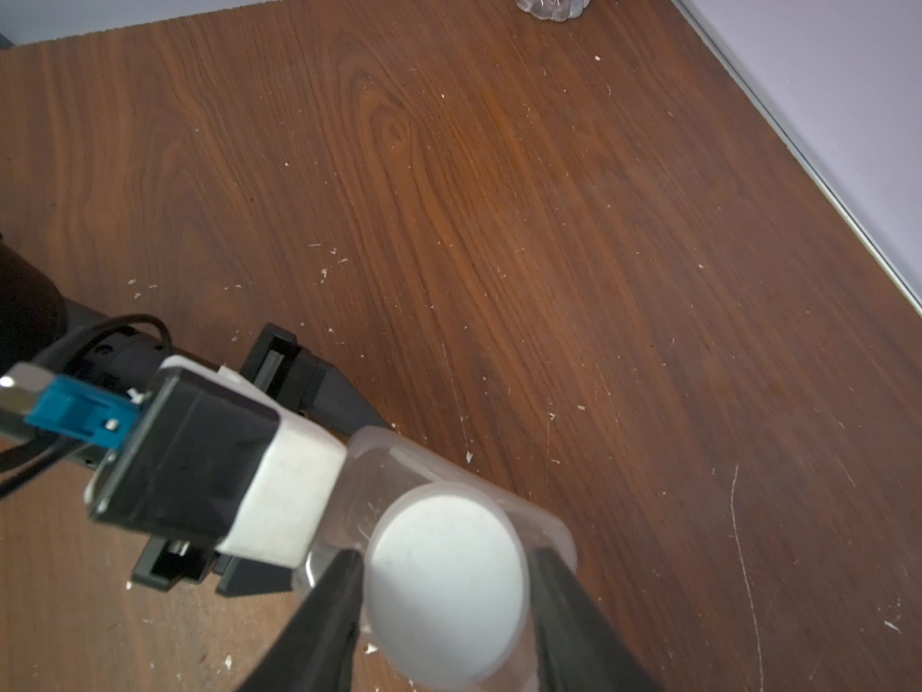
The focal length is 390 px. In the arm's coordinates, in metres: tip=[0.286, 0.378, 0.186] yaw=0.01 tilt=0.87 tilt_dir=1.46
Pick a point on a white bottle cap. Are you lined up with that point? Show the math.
White bottle cap: at (447, 580)
Spot straight below the gripper: (432, 569)
Gap right in the image: about 0.003 m
Gap up in the image: about -0.002 m
Image right, in the arm's axes = (cos(yaw), sin(yaw)) = (cos(0.01), sin(0.01)) = (1.000, 0.010)
Image up, in the arm's axes = (-sin(yaw), cos(yaw)) = (-0.010, 1.000)
Move = gap right * image right + gap up * image up = 0.003 * (1.000, 0.010) + (-0.002) * (-0.010, 1.000) = (0.003, -0.002) m
Goal = tip + move = (0.286, 0.378) + (0.003, -0.002) = (0.289, 0.376) m
Distance to move = sqrt(0.003^2 + (-0.002)^2) = 0.004 m
Lined up (within 0.02 m)? 0.004 < 0.02, so yes
